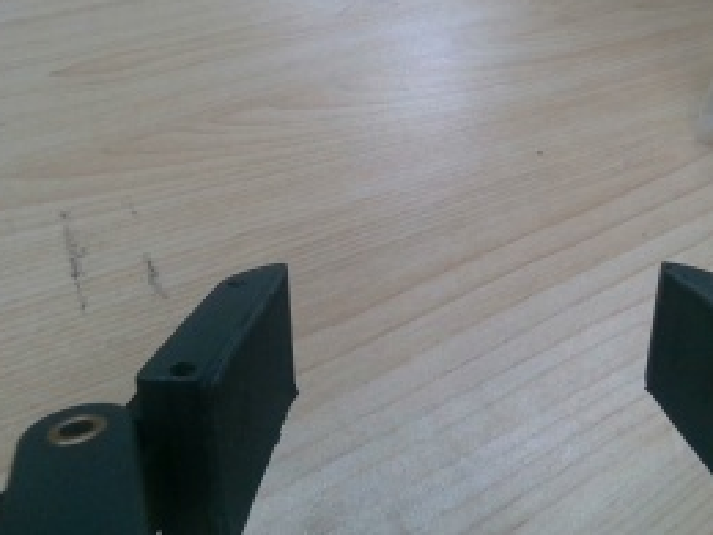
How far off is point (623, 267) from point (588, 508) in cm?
8.4

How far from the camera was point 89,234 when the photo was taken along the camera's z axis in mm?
199

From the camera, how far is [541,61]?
262mm

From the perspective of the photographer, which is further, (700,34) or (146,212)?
(700,34)

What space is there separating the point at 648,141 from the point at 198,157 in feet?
0.578

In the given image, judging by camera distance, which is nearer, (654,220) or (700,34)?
(654,220)

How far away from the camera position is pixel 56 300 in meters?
0.184

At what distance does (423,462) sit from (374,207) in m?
0.091

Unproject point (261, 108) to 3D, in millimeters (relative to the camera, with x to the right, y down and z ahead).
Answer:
(-37, -63, 238)

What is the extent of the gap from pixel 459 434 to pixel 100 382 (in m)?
0.099

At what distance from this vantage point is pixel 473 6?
28.9 centimetres

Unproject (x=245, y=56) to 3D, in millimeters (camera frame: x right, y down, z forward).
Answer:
(-47, -90, 259)

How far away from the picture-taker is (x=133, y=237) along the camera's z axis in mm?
198

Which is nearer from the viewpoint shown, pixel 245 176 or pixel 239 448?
pixel 239 448

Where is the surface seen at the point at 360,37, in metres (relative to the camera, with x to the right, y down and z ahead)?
(0.003, -0.105, 0.270)

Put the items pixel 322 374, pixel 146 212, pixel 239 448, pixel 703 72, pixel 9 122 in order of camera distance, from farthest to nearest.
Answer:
pixel 703 72, pixel 9 122, pixel 146 212, pixel 322 374, pixel 239 448

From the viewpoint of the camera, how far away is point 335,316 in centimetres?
18.1

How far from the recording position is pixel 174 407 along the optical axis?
7.0 centimetres

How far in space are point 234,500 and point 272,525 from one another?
0.252 feet

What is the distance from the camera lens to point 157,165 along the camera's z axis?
21.8 centimetres

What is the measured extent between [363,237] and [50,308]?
96mm

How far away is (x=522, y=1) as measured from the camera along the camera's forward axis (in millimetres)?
293

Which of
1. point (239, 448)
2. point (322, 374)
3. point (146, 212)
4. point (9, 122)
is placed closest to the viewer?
point (239, 448)
